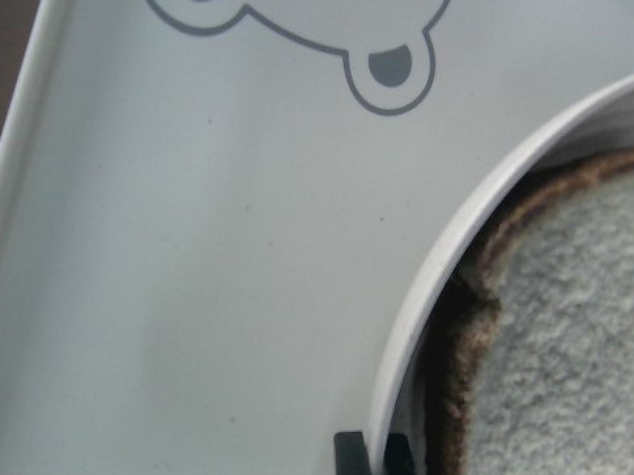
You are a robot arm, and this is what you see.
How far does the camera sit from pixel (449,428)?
Approximately 0.150 m

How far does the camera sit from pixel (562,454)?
Approximately 0.160 m

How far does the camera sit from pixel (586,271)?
Approximately 0.159 m

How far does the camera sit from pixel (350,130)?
Approximately 0.210 m

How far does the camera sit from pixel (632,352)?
Approximately 0.163 m

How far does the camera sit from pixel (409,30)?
Approximately 0.214 m

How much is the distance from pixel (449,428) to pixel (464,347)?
Approximately 0.021 m

